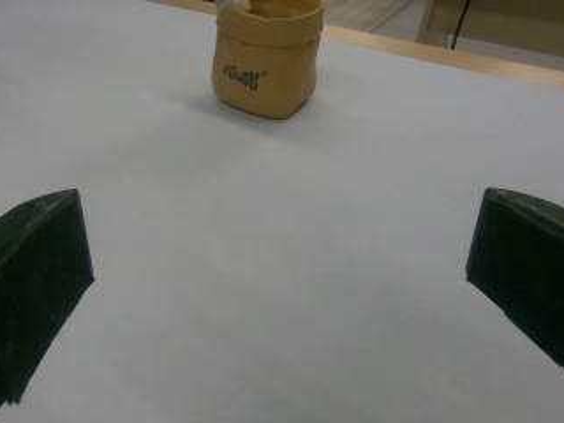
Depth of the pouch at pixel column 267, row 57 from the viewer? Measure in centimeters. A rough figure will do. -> The camera is 27 cm from the pouch at pixel column 267, row 57.
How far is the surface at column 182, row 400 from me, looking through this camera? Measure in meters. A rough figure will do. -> 0.15 m from the camera.
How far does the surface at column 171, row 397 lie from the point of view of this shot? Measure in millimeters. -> Around 150 mm.
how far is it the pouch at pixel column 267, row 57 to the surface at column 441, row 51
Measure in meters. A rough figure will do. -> Around 0.29 m.
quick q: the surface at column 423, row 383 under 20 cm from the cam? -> Yes.
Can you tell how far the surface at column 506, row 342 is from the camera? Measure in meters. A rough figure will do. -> Roughly 0.17 m.
